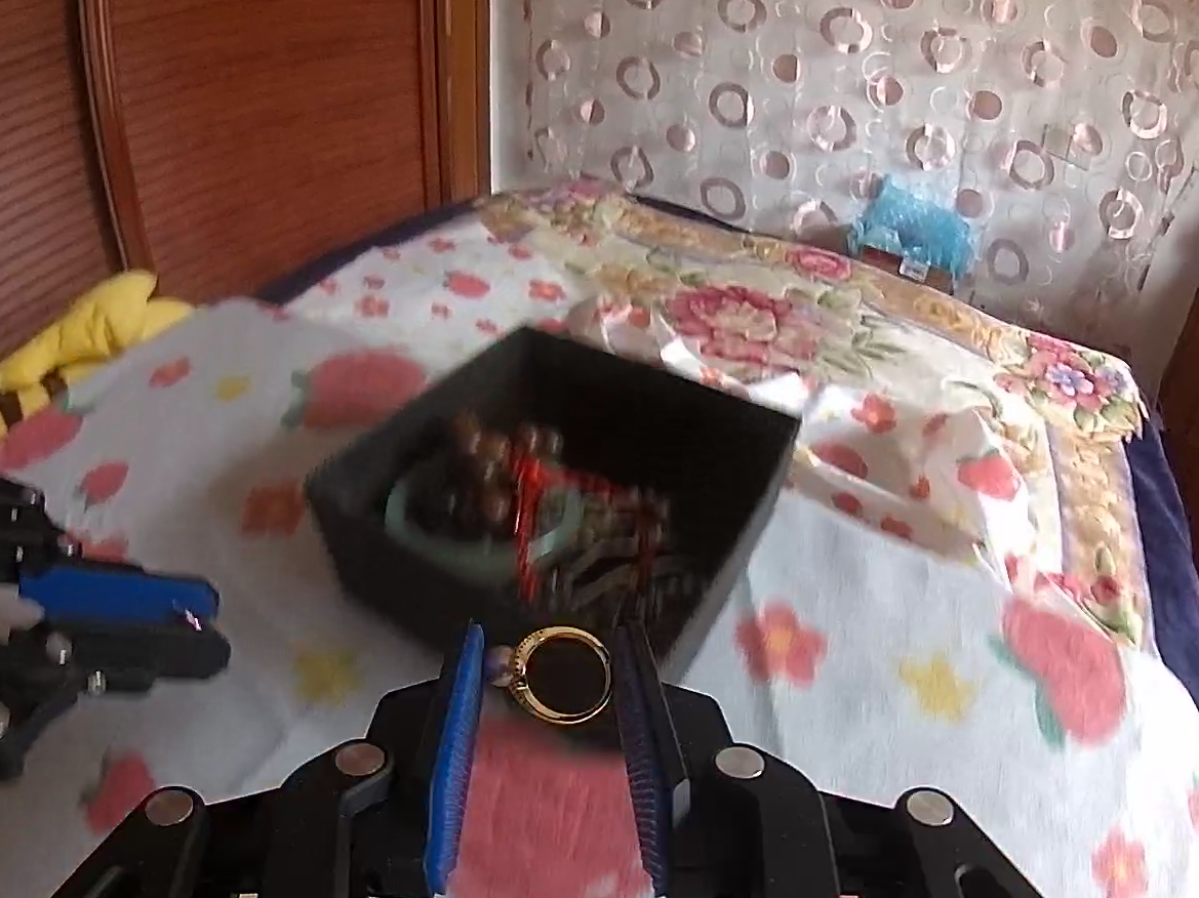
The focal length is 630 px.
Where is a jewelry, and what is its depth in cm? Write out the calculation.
Position in the image: (520, 665)
Edge pixels: (560, 625), (560, 725)
Size in pixels = 725 - 625 = 100 px
Real size ≈ 2.1 cm
Distance = focal length * real size / size in pixels = 630 * 2.1 / 100 = 13.2 cm
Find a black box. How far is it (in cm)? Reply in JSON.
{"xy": [640, 425], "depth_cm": 25.7}
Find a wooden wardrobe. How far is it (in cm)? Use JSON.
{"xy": [184, 36], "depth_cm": 62.6}
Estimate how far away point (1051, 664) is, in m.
0.195
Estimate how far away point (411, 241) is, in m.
1.048
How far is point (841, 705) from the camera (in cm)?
19.3
